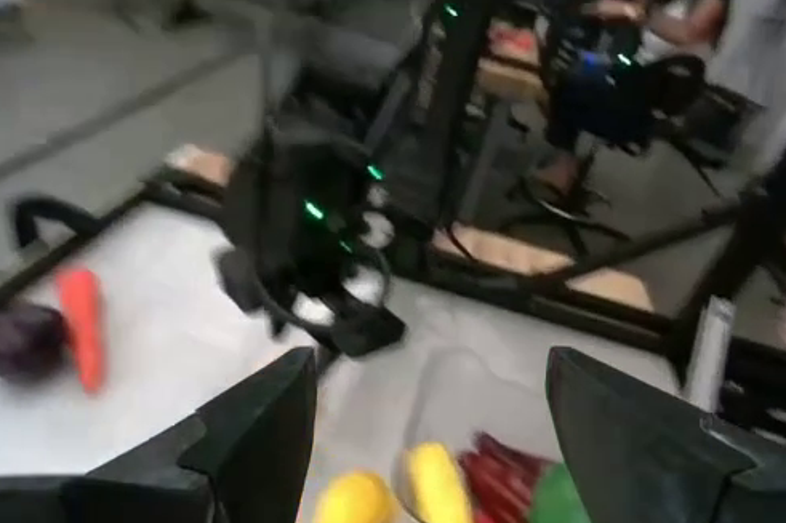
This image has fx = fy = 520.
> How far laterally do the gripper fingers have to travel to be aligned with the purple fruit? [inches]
12.3 inches to the left
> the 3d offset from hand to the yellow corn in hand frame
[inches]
1.3 inches to the right; 9.6 inches down; 8.8 inches forward
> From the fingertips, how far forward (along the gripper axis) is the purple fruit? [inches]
11.4 inches
